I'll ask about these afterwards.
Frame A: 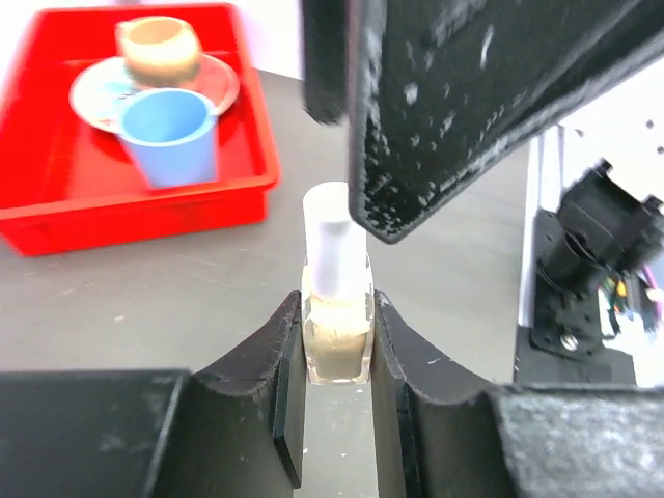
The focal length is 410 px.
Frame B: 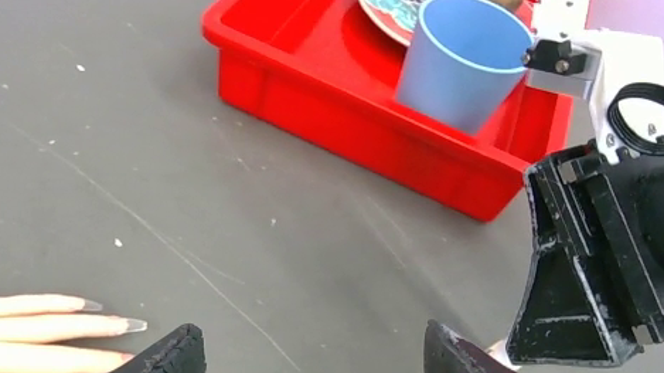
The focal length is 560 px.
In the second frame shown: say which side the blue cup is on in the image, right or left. right
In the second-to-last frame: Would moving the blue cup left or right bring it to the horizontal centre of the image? right
